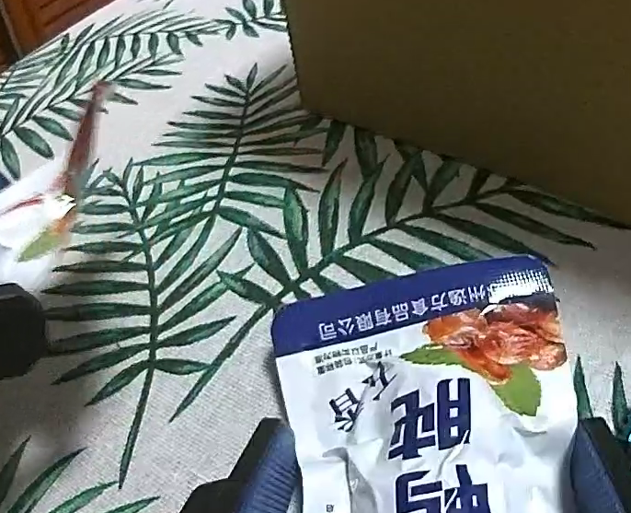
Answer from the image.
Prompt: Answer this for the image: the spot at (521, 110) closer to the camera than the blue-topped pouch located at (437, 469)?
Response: no

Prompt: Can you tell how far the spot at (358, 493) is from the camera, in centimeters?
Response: 10.7 cm.

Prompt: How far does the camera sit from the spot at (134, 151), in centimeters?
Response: About 22.1 cm from the camera.

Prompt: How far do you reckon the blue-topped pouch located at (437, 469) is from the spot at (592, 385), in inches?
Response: About 1.9 in, straight-line.

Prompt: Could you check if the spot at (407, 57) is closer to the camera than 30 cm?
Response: yes

